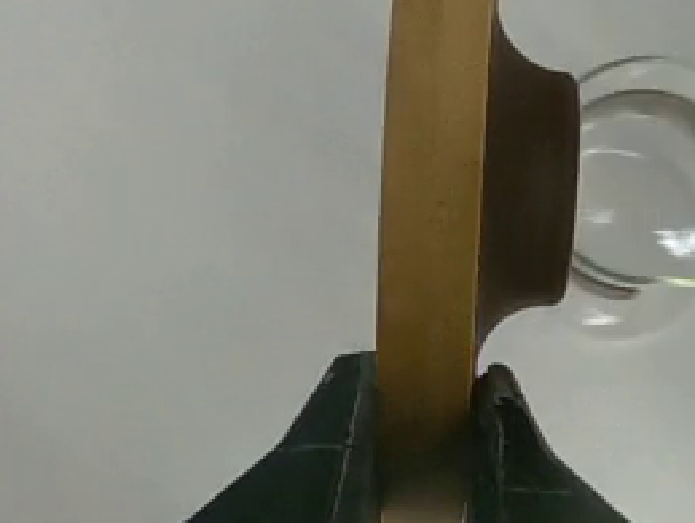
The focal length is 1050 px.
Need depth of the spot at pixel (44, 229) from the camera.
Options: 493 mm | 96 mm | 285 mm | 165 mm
493 mm
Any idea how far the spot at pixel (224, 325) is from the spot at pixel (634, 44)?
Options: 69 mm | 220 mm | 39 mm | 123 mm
220 mm
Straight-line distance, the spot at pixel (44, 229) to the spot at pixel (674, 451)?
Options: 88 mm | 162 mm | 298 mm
298 mm
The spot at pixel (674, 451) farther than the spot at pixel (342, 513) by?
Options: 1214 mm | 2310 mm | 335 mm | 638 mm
335 mm
